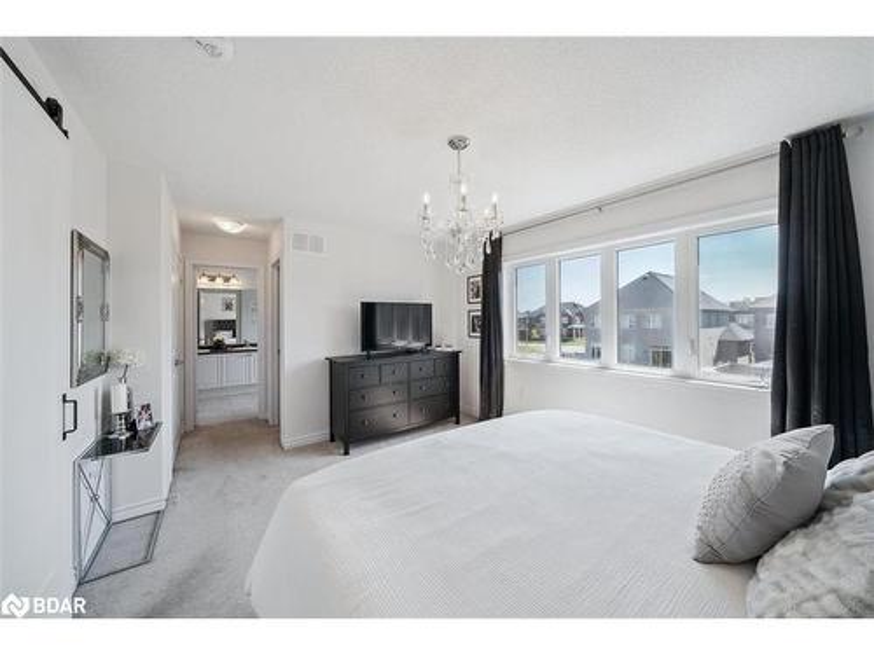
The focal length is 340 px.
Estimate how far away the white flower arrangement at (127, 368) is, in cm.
207.8
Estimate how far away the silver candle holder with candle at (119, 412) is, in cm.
206.6
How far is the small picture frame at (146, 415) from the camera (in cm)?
221.1
